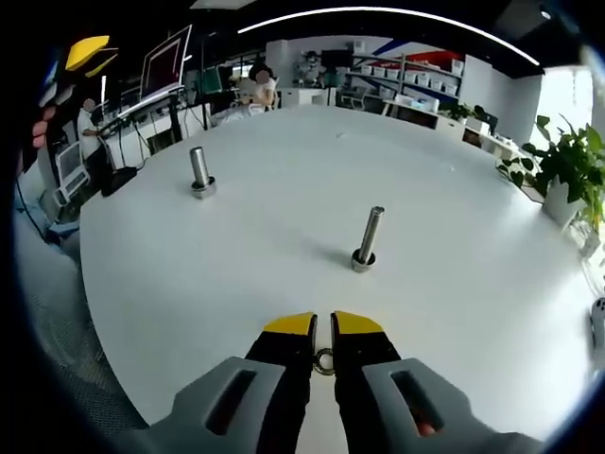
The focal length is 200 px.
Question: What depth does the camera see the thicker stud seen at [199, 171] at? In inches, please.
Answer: Roughly 9 in

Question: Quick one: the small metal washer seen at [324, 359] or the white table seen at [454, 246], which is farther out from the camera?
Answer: The white table

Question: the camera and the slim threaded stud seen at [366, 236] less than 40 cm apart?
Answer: Yes

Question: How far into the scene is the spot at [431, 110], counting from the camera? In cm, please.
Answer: Roughly 201 cm

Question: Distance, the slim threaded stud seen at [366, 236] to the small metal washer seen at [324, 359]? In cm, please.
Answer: Roughly 9 cm

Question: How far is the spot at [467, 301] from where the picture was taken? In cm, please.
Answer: Roughly 14 cm

